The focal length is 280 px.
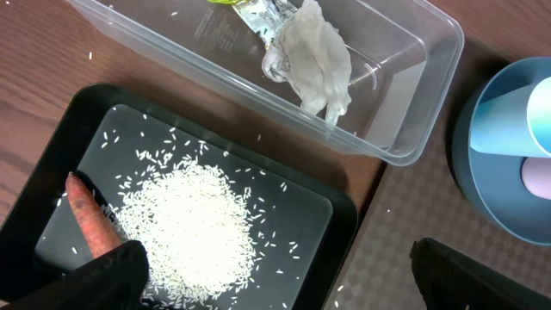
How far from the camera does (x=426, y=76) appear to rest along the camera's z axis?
0.25 meters

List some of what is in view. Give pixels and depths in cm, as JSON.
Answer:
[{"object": "orange carrot", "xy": [90, 225], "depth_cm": 24.1}]

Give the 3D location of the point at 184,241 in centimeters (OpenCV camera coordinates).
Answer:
(-9.1, 8.4, 27.2)

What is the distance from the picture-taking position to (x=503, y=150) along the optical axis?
291 millimetres

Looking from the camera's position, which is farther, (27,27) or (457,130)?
(457,130)

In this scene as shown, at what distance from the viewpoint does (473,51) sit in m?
0.34

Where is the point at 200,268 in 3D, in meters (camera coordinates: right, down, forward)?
(-0.076, 0.111, 0.274)

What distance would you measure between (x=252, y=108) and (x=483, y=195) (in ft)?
0.96

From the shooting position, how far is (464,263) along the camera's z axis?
7.3 centimetres

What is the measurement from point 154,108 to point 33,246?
0.16m

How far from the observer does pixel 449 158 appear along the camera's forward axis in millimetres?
330

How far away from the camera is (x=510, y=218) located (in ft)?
1.07

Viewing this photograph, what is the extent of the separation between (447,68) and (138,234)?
0.31 meters

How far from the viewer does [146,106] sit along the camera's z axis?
0.26m

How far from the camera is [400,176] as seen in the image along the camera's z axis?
1.041ft

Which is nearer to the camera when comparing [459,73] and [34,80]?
[34,80]

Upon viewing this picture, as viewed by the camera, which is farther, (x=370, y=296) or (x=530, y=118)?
(x=370, y=296)
